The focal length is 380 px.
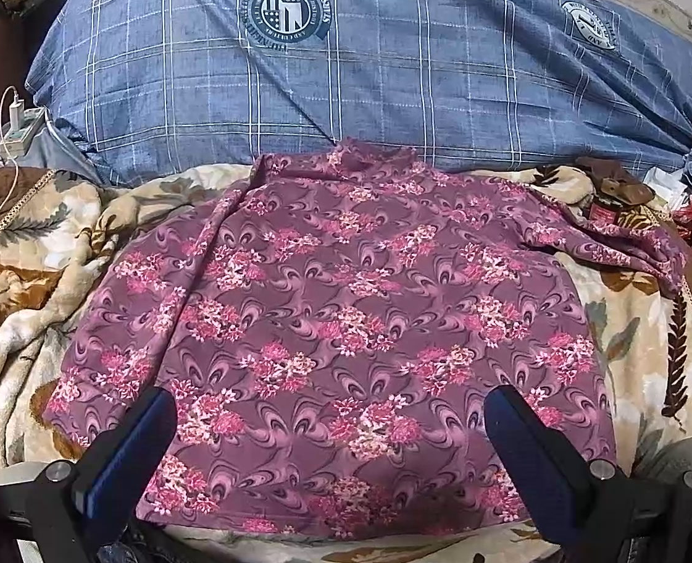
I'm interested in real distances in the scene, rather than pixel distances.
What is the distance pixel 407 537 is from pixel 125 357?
0.313 m

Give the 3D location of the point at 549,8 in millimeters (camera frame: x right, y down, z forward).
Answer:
(381, -500, 492)

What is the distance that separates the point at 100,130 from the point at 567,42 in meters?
0.860

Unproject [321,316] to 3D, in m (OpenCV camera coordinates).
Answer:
(-0.024, 0.035, 0.378)

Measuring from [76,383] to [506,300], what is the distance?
438 mm

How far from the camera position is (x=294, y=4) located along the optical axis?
508 millimetres

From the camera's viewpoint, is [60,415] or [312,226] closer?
[60,415]

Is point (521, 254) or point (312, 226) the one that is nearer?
point (521, 254)

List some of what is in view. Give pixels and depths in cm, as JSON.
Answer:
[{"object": "bulky blue checked duvet", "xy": [410, 80], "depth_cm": 56.7}, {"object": "plush cream blanket", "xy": [21, 271], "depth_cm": 36.6}]

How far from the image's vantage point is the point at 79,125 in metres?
0.522

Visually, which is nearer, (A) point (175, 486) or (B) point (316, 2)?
(A) point (175, 486)

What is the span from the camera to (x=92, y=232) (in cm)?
44.4

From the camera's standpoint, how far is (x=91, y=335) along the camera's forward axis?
32.9 cm

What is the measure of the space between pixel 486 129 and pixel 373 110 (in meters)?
0.196

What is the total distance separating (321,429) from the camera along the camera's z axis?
29.9 cm

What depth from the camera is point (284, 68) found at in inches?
21.75

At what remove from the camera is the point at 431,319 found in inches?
14.94

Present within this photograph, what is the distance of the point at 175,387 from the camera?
31.3 cm
